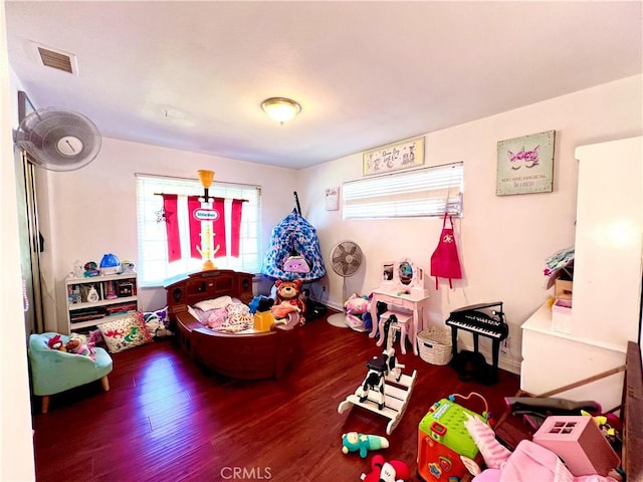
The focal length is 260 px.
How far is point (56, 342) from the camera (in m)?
2.023
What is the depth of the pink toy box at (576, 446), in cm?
109.5
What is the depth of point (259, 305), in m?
2.572
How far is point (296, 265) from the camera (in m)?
3.766
